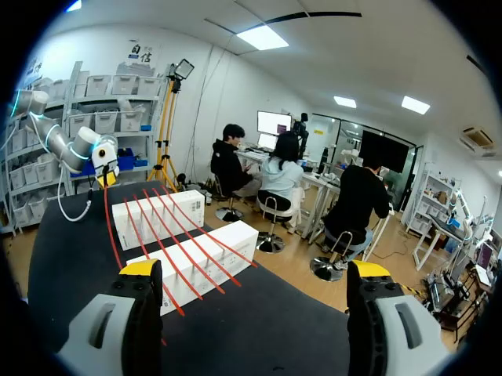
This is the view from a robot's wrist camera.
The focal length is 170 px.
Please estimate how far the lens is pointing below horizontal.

~20°

